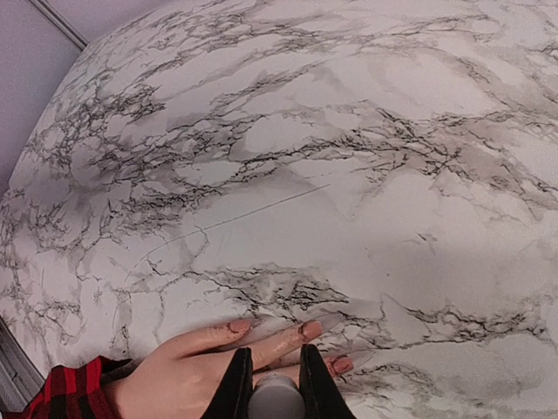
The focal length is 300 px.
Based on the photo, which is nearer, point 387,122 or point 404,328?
point 404,328

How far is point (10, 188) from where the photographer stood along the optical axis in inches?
20.48

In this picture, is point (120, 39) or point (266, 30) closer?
point (266, 30)

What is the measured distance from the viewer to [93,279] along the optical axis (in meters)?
0.285

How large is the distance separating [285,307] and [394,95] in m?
0.195

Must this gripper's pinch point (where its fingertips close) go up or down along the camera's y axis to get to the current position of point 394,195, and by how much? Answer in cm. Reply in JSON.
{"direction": "up", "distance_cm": 6.0}

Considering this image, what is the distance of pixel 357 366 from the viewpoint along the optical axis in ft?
0.551

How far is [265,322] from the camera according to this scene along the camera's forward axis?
7.90 inches

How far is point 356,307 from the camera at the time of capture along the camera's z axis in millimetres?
184

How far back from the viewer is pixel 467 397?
0.433 feet

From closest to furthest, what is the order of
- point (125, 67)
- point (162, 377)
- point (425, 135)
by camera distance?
1. point (162, 377)
2. point (425, 135)
3. point (125, 67)

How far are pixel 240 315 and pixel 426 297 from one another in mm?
131

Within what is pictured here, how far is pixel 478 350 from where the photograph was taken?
14.2cm

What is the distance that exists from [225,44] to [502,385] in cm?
45.4

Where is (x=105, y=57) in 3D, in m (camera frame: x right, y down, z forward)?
(-0.371, -0.334, 0.546)

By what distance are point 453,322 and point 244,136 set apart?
0.231m

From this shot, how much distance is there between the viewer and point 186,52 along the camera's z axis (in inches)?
15.44

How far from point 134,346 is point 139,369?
0.156 ft

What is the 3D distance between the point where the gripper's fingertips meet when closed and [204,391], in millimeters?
108

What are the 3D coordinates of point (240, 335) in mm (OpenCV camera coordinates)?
(-21, 87, 191)

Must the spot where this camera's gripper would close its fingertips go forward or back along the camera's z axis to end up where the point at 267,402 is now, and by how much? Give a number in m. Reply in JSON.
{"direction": "back", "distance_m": 0.030}

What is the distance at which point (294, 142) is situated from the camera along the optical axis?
25.3 centimetres

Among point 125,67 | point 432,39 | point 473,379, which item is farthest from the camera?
point 125,67

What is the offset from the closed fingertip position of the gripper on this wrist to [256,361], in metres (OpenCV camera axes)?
(-0.010, 0.043, 0.073)

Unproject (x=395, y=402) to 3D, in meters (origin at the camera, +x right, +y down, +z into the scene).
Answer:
(0.077, 0.122, 0.149)

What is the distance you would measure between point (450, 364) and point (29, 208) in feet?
2.070

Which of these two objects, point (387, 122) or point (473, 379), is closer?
point (473, 379)
